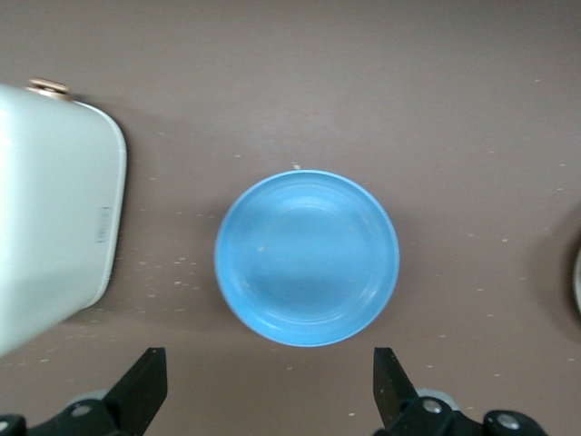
Q: Side offset from my fingertips to the blue plate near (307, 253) (millimetres)?
A: right by 25
Q: How far forward must the end effector still travel before its fingertips come level with the blue plate (millimetres)? Number only.
A: 237
